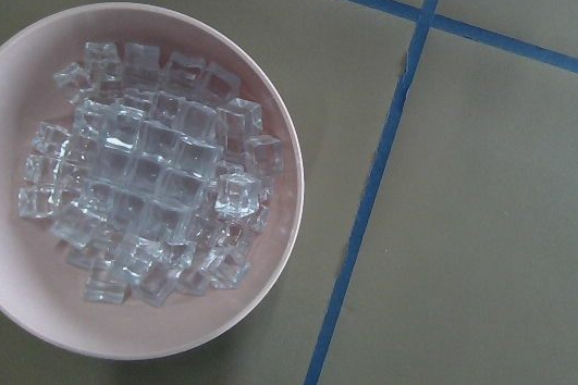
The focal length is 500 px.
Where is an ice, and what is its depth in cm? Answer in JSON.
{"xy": [51, 137], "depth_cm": 33.3}
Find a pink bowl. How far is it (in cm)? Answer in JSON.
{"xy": [37, 289], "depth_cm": 31.5}
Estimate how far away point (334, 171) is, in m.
0.380
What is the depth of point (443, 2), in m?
0.375
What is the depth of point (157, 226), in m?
0.329
